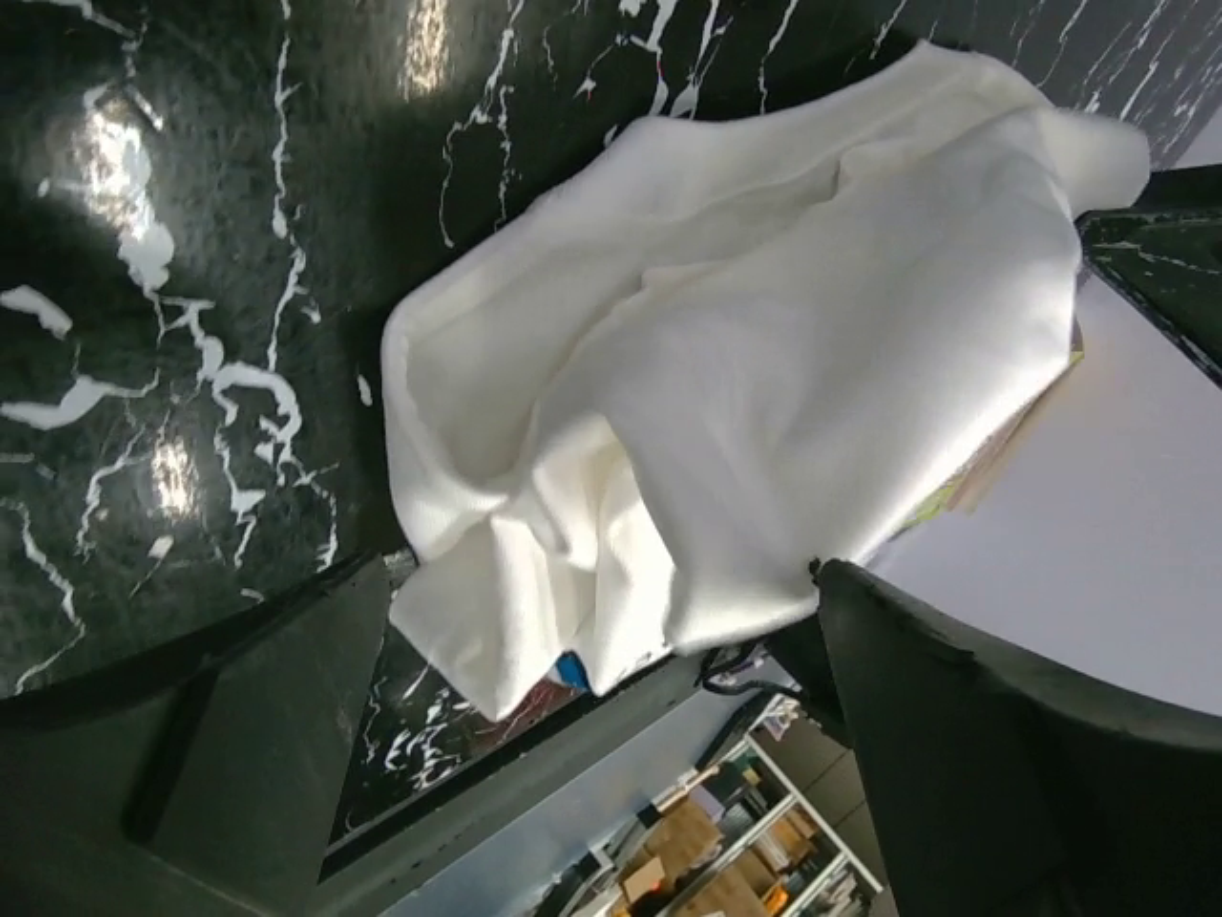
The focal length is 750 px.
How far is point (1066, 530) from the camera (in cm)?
76.5
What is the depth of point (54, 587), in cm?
16.2
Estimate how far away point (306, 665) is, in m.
0.108
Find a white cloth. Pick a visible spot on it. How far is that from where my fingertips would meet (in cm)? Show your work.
Where the fingertips would meet: at (604, 562), depth ≈ 14.9 cm
White cloth: at (697, 381), depth ≈ 15.3 cm
Ahead = object depth − fingertip depth = 15.3 − 14.9 = 0.4 cm
Right of the fingertips ≈ 1.9 cm
Down from the fingertips ≈ -3.7 cm
Distance = √(ahead² + right² + down²) = √(0.4² + 1.9² + (-3.7)²) = 4.2 cm
